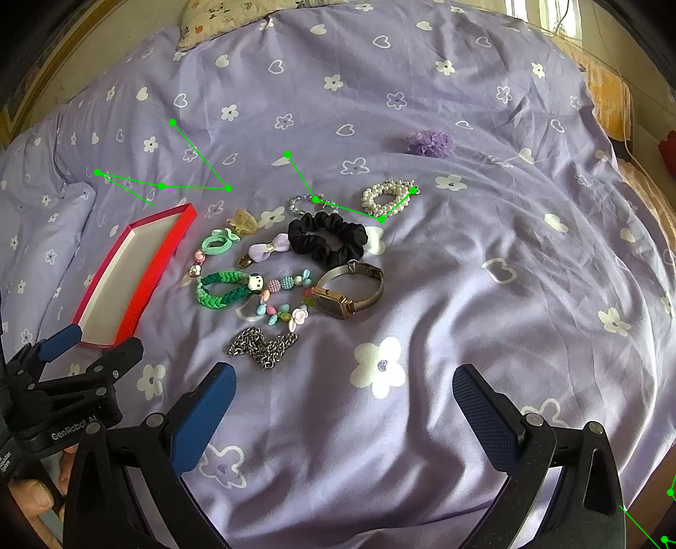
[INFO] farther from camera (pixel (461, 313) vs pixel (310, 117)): pixel (310, 117)
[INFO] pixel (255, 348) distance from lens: 20.5 centimetres
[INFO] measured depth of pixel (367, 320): 20.2 centimetres
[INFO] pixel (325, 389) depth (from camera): 17.0 centimetres
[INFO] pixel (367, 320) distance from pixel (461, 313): 7.5 centimetres
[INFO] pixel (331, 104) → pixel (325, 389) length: 54.5 centimetres
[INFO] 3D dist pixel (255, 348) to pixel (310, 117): 49.0 centimetres
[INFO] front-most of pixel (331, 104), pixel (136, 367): pixel (136, 367)
